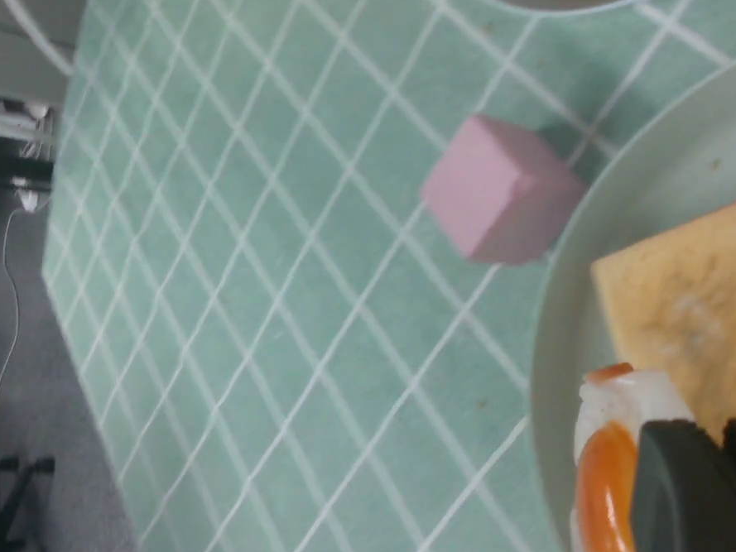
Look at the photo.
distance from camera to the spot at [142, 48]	54 cm
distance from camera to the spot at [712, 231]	19 cm
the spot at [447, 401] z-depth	29 cm
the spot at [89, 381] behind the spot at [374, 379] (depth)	23 cm
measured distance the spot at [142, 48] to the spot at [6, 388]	227 cm
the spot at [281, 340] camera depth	38 cm
